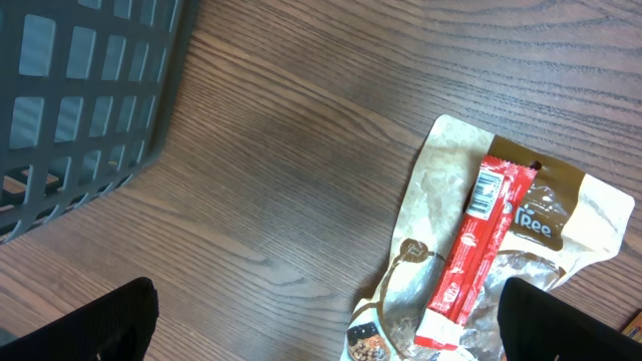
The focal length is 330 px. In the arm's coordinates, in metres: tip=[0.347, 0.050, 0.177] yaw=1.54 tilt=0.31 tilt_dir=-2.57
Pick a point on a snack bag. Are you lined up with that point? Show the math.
Snack bag: pixel (451, 201)
Where the gripper would land: (361, 179)
Error right in the image ≈ 0.069 m
Error up in the image ≈ -0.010 m
Image right, in the arm's axes = (cos(yaw), sin(yaw)) = (cos(1.54), sin(1.54)) = (0.031, 1.000)
Image up, in the arm's axes = (-sin(yaw), cos(yaw)) = (-1.000, 0.031)
Move = error right × image right + error up × image up = 0.069 × (0.031, 1.000) + (-0.010) × (-1.000, 0.031) = (0.012, 0.069) m
Target = tip + move = (0.347, 0.050) + (0.012, 0.069) = (0.359, 0.119) m
Distance to move = √(0.012² + 0.069²) = 0.070 m
Lined up (within 0.02 m)? 0.070 ≥ 0.02, so no
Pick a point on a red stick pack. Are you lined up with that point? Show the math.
Red stick pack: pixel (482, 241)
Where the gripper would land: (361, 179)
Error right in the image ≈ 0.089 m
Error up in the image ≈ -0.032 m
Image right, in the arm's axes = (cos(yaw), sin(yaw)) = (cos(1.54), sin(1.54)) = (0.031, 1.000)
Image up, in the arm's axes = (-sin(yaw), cos(yaw)) = (-1.000, 0.031)
Move = error right × image right + error up × image up = 0.089 × (0.031, 1.000) + (-0.032) × (-1.000, 0.031) = (0.035, 0.088) m
Target = tip + move = (0.347, 0.050) + (0.035, 0.088) = (0.382, 0.138) m
Distance to move = √(0.035² + 0.088²) = 0.095 m
Lined up (within 0.02 m)? 0.095 ≥ 0.02, so no
